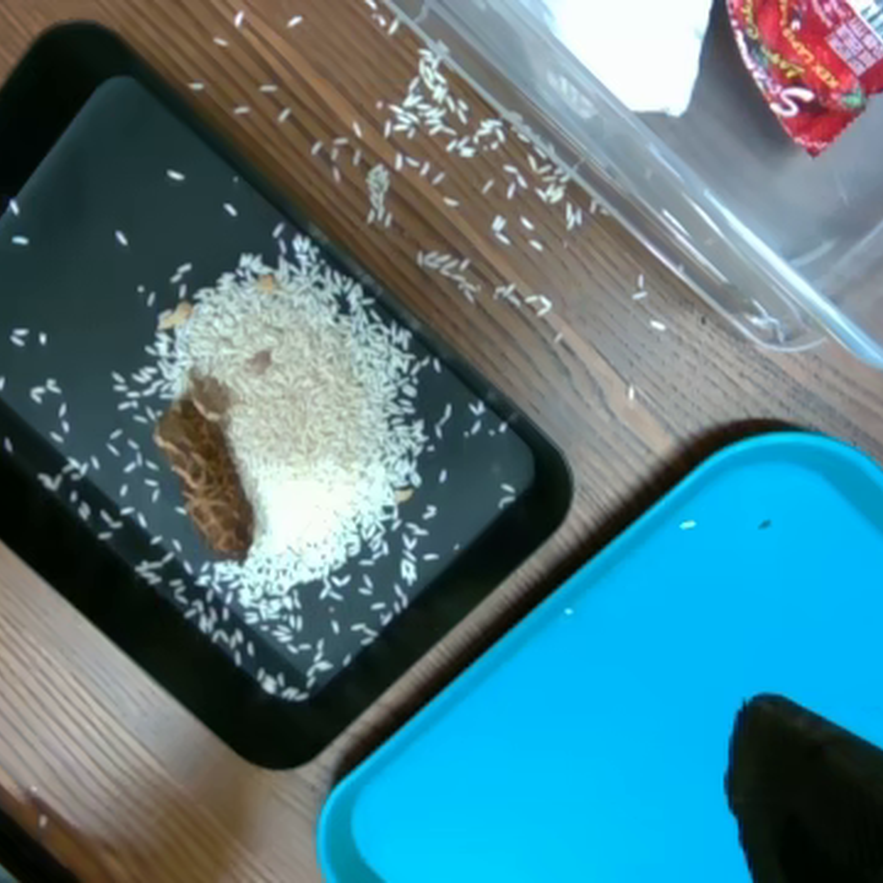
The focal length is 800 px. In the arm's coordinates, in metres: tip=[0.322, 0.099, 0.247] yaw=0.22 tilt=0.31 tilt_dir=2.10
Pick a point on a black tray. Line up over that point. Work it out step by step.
Black tray: at (82, 136)
Spot straight below the gripper: (408, 430)
Error right in the picture ≈ -0.138 m
Error up in the picture ≈ 0.122 m
Picture right, in the arm's axes = (cos(yaw), sin(yaw)) = (cos(0.22), sin(0.22)) = (0.976, 0.218)
Picture up, in the arm's axes = (-sin(yaw), cos(yaw)) = (-0.218, 0.976)
Move = error right · picture right + error up · picture up = -0.138 · (0.976, 0.218) + 0.122 · (-0.218, 0.976) = (-0.161, 0.089) m
Goal = tip + move = (0.322, 0.099) + (-0.161, 0.089) = (0.161, 0.188) m
Length of the move = √((-0.161)² + 0.089²) = 0.184 m
Lined up to begin with (within 0.02 m)? 0.184 ≥ 0.02, so no
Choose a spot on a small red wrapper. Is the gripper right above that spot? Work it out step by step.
Small red wrapper: at (832, 50)
Spot straight below the gripper: (408, 430)
Error right in the picture ≈ 0.148 m
Error up in the picture ≈ 0.142 m
Picture right, in the arm's axes = (cos(yaw), sin(yaw)) = (cos(0.22), sin(0.22)) = (0.976, 0.218)
Picture up, in the arm's axes = (-sin(yaw), cos(yaw)) = (-0.218, 0.976)
Move = error right · picture right + error up · picture up = 0.148 · (0.976, 0.218) + 0.142 · (-0.218, 0.976) = (0.113, 0.171) m
Goal = tip + move = (0.322, 0.099) + (0.113, 0.171) = (0.435, 0.270) m
Length of the move = √(0.113² + 0.171²) = 0.205 m
Lined up (within 0.02 m)? 0.205 ≥ 0.02, so no
